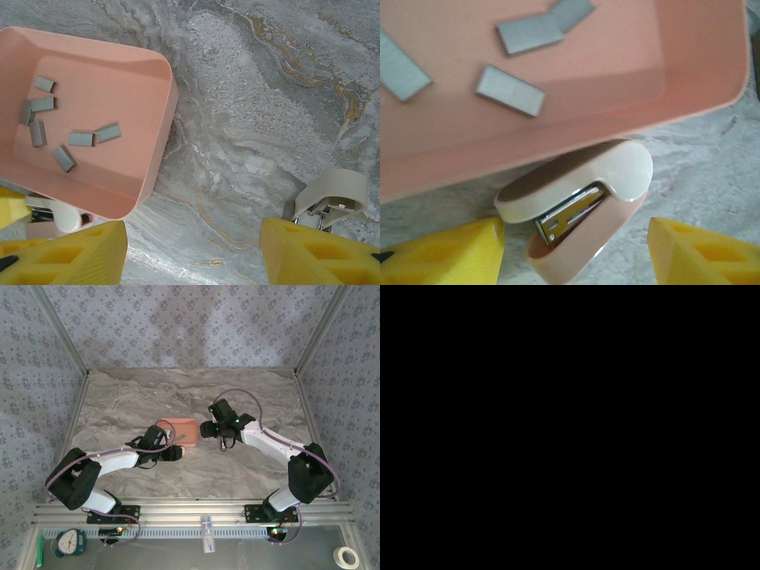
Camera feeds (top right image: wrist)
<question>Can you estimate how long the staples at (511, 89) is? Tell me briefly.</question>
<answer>The maximum extent of the staples at (511, 89) is roughly 2.6 centimetres.</answer>
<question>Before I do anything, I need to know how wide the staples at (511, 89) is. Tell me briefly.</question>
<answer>The breadth of the staples at (511, 89) is about 1.2 centimetres.</answer>
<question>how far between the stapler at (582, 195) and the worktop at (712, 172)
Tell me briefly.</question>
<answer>Measured point to point, the stapler at (582, 195) and the worktop at (712, 172) are 12.5 centimetres apart.</answer>
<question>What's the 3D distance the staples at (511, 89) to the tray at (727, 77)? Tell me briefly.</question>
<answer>Measured point to point, the staples at (511, 89) and the tray at (727, 77) are 10.3 centimetres apart.</answer>
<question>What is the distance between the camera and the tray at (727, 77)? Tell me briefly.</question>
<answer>From the viewpoint of this photo, the tray at (727, 77) is 11.3 centimetres away.</answer>
